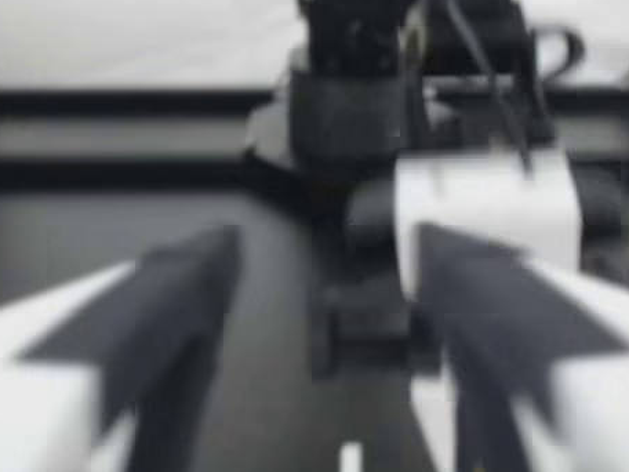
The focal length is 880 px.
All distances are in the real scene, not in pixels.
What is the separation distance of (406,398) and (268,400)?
0.261 feet

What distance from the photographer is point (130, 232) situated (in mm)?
680

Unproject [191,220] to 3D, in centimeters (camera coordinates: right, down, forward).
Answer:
(-9.7, -1.3, 69.6)

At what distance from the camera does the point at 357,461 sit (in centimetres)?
46.9

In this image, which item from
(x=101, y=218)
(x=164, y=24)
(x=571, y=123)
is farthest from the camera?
(x=164, y=24)

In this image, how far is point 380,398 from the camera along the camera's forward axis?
51.1 centimetres

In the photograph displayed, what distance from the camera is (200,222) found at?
2.265 ft

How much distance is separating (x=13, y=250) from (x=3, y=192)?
0.102m

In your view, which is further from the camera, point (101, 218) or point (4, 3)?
point (4, 3)

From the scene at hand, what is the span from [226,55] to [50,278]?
450 mm

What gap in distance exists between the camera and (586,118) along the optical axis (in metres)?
0.847

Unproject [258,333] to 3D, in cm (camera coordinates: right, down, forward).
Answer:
(-3.6, 6.2, 56.7)

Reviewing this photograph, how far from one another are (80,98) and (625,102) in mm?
553

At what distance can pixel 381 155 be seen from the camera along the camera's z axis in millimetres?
730

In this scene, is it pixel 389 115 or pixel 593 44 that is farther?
pixel 593 44

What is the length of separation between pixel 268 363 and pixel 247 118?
0.387 meters

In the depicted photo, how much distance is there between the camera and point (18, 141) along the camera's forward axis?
837 millimetres

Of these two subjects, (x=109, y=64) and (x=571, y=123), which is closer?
(x=571, y=123)

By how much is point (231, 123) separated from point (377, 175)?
198 millimetres

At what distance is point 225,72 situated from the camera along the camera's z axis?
101.0 cm

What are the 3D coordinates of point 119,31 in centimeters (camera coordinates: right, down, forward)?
(-21.5, -22.6, 96.6)

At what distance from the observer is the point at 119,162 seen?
764 mm

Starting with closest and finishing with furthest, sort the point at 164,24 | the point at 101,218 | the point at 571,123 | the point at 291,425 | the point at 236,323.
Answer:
the point at 291,425 < the point at 236,323 < the point at 101,218 < the point at 571,123 < the point at 164,24
